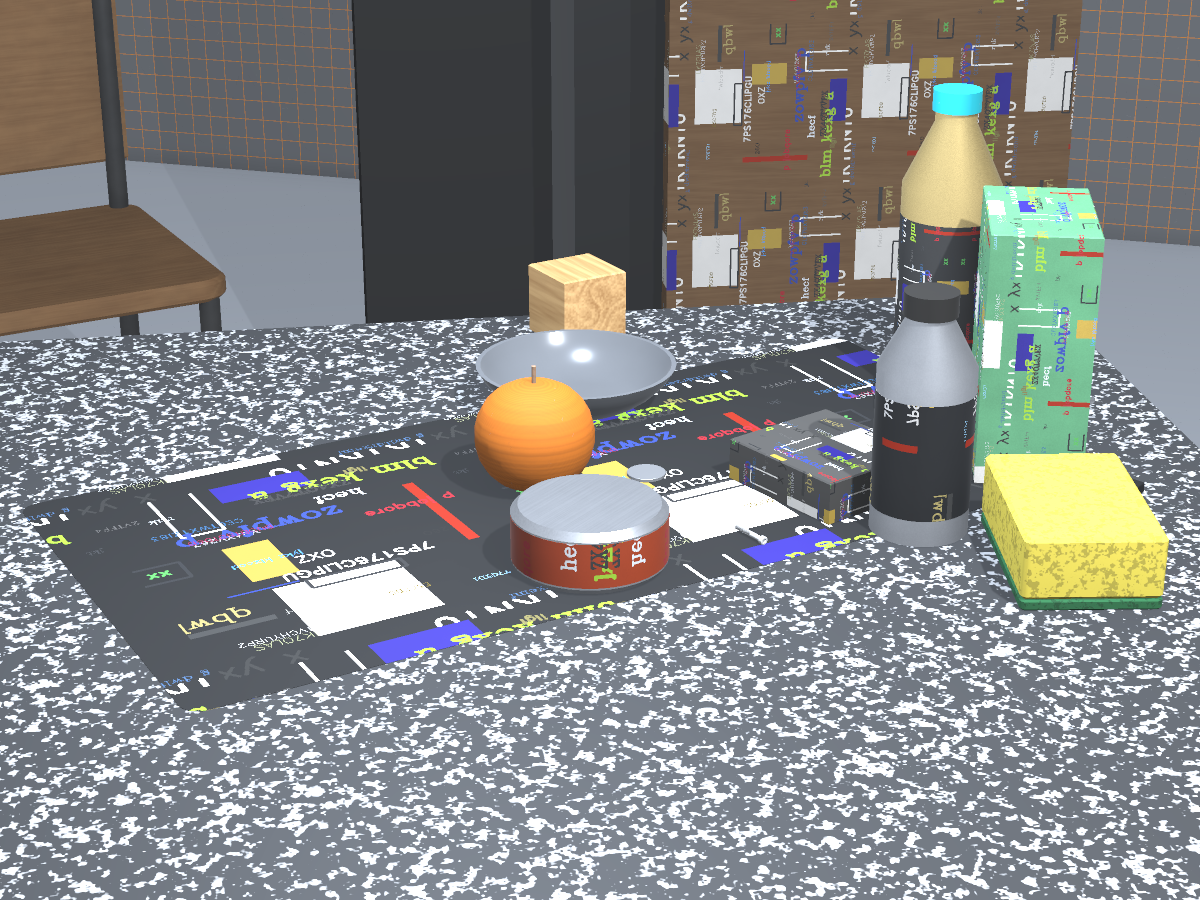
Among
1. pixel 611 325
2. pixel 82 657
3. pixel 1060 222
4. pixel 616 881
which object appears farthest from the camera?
pixel 611 325

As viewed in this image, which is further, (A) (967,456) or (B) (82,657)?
(A) (967,456)

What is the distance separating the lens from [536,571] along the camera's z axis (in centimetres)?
115.0

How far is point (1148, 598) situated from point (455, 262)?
201.7 cm

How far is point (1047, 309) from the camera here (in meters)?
1.235

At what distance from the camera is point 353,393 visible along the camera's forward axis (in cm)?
141.5

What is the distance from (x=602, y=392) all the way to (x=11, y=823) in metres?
0.561

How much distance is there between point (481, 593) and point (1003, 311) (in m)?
0.338

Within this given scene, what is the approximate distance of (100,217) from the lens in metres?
3.175

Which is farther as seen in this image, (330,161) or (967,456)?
(330,161)

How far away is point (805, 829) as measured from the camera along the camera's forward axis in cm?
94.1

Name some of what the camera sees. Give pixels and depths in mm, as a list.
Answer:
- sponge [1073, 532]: 1123 mm
- can [589, 533]: 1134 mm

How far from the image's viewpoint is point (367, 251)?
9.955 ft

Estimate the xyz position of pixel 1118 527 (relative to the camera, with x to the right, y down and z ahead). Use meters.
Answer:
(0.266, 0.040, 1.128)

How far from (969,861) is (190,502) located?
53.3 cm

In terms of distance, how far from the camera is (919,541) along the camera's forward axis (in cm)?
119.9

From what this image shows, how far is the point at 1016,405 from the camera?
1.259 m

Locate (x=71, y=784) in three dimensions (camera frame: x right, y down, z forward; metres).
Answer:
(-0.234, 0.148, 0.975)
